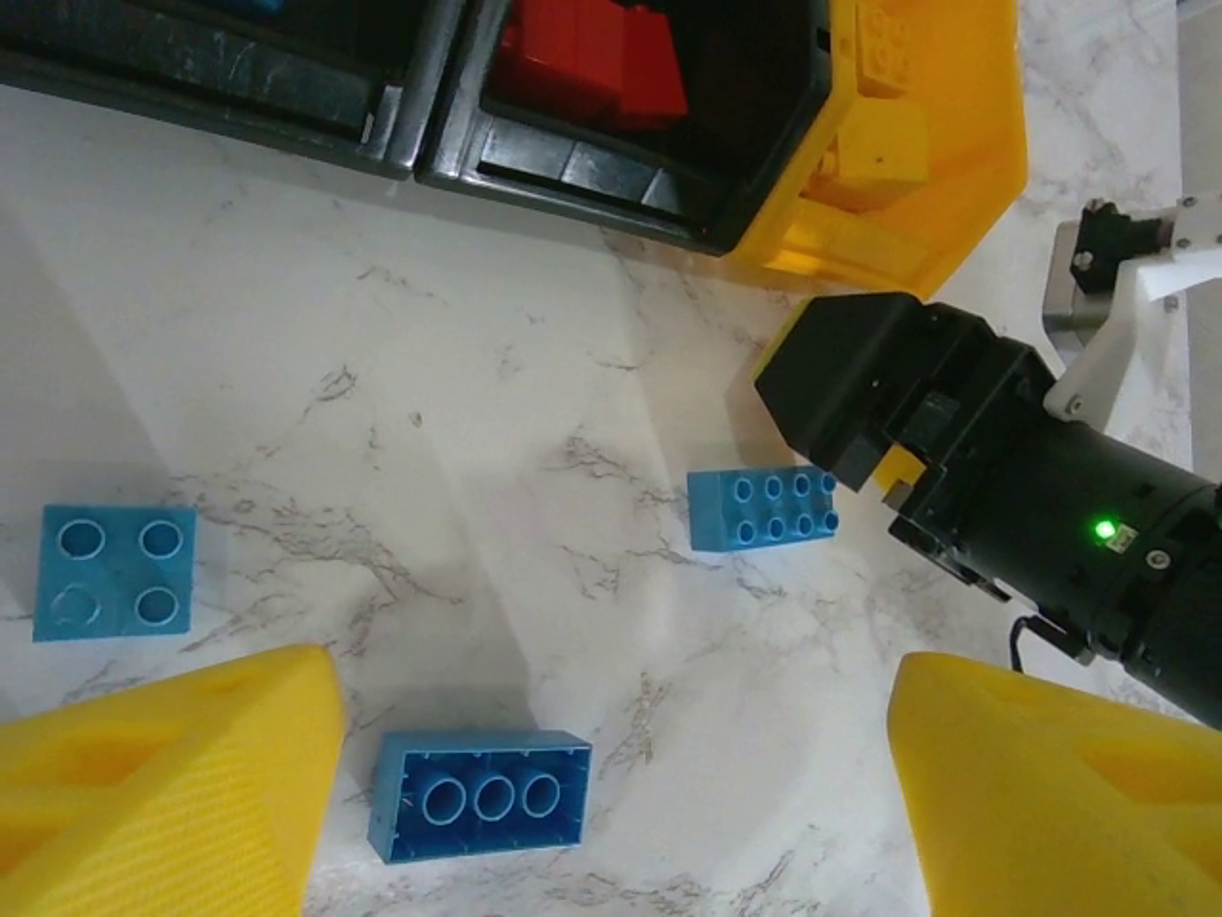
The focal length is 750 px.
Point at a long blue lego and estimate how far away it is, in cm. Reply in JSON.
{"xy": [749, 507], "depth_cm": 28.9}
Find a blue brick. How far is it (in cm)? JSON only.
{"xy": [117, 564], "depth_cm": 17.7}
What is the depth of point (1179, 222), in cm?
22.3
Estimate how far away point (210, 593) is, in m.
0.205
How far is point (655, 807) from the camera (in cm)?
28.1
